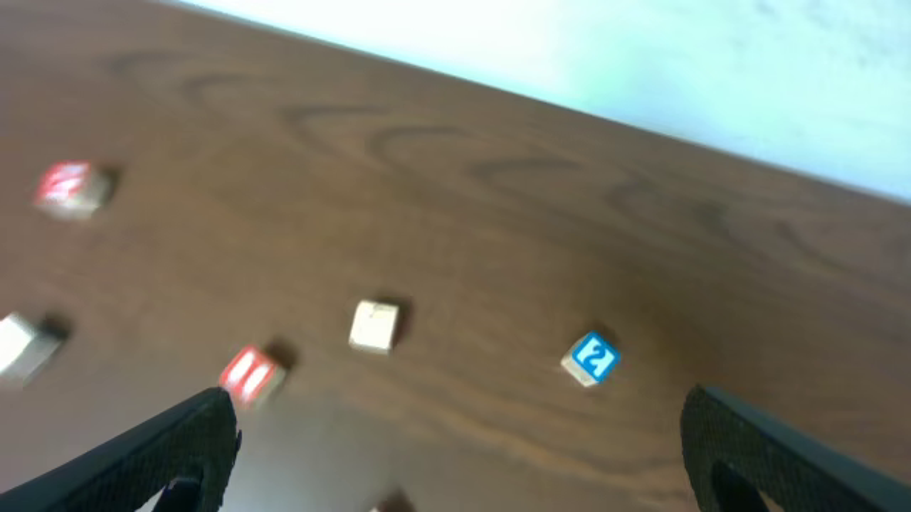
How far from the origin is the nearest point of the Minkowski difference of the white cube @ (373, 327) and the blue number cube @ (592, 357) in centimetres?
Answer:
13.6
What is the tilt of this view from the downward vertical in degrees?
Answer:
22
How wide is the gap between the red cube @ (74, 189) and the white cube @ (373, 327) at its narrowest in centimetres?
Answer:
25.5
